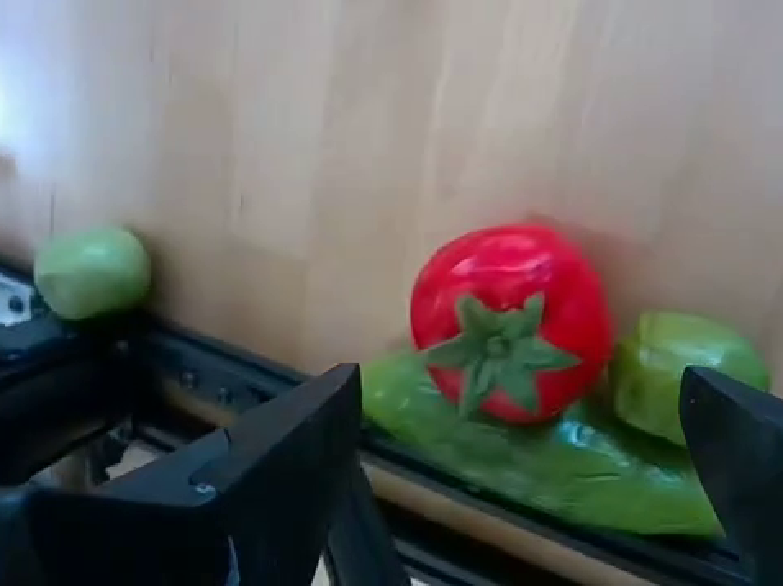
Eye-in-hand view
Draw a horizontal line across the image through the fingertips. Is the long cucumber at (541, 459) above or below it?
below
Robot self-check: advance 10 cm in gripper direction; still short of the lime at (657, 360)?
no
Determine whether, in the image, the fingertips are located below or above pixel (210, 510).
above
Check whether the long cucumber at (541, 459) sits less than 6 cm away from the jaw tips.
no
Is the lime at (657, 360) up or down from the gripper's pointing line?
down
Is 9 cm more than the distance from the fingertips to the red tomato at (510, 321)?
yes
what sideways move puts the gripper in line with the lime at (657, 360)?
right: 5.7 cm
